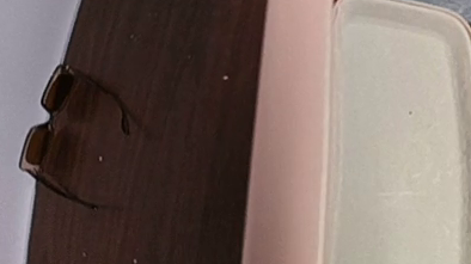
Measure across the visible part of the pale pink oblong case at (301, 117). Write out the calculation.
Physical size ≈ 1.3 cm
Edges: (256, 114), (328, 119)
Size in pixels = √((328 - 256)² + (119 - 114)²) = 72 px
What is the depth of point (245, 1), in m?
0.38
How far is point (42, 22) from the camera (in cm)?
51.1
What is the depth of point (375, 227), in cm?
14.3
